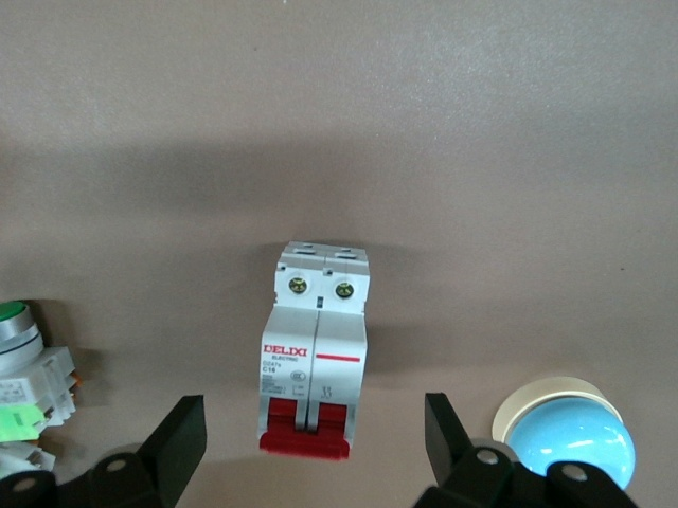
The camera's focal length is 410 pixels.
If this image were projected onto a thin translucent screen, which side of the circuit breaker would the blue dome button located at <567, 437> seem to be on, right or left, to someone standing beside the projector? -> right
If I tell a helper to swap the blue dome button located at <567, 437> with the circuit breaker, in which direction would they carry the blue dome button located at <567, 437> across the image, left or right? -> left
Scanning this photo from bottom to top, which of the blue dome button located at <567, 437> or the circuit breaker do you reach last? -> the circuit breaker
